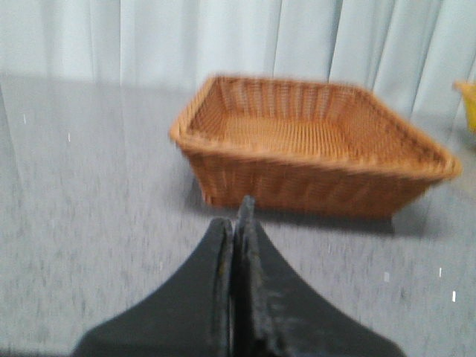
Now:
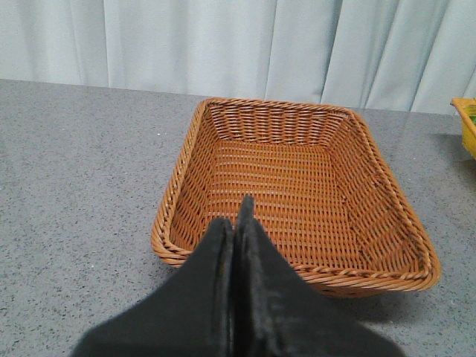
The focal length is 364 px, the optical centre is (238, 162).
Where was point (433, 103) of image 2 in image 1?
[434, 103]
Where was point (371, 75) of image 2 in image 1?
[372, 74]
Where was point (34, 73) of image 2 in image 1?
[49, 69]
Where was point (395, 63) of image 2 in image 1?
[395, 62]
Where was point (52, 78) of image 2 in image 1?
[66, 75]
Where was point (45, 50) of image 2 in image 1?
[62, 46]
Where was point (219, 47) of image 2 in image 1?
[227, 46]
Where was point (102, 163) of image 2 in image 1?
[112, 126]
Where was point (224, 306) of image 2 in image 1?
on the gripper
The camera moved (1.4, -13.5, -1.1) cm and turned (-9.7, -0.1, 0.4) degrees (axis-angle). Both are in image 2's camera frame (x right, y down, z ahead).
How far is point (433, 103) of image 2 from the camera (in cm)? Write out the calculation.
Same point in image 1: (434, 103)
Lens distortion: small
Corrected for the turn = (434, 103) rotated by (9.7, 0.1, -0.4) degrees = (443, 36)
Parallax in y = 36 - 103 = -67 px
Pixels from centre = 36 - 162 = -126 px
Depth = (focal length * move down - pixels from centre * move ahead) / parallax = (364 * (-13.5) - (-126) * (-1.1)) / (-67) = (-4914 - 138.6) / (-67) = -5052.6 / (-67) = 75.4 cm
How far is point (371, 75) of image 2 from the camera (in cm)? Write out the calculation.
Same point in image 1: (372, 74)
Lens distortion: small
Corrected for the turn = (372, 74) rotated by (9.7, 0.1, -0.4) degrees = (380, 4)
Parallax in y = 4 - 75 = -71 px
Pixels from centre = 4 - 162 = -158 px
Depth = (focal length * move down - pixels from centre * move ahead) / parallax = (364 * (-13.5) - (-158) * (-1.1)) / (-71) = (-4914 - 173.8) / (-71) = -5087.8 / (-71) = 71.7 cm
